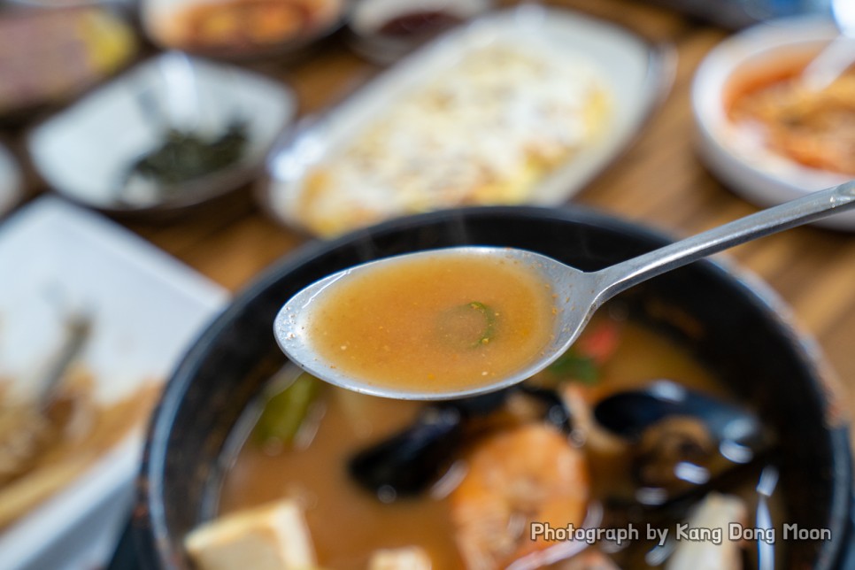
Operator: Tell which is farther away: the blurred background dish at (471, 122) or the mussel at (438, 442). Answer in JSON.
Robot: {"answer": "blurred background dish"}
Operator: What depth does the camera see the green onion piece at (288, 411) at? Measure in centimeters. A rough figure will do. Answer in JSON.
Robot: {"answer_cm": 35}
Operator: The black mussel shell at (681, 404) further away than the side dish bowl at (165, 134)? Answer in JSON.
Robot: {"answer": false}
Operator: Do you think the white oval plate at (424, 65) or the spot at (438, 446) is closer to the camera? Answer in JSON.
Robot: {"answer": "spot at (438, 446)"}
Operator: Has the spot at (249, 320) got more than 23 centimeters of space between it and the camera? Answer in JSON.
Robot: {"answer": true}
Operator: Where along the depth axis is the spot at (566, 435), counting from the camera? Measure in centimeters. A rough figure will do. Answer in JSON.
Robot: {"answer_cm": 34}
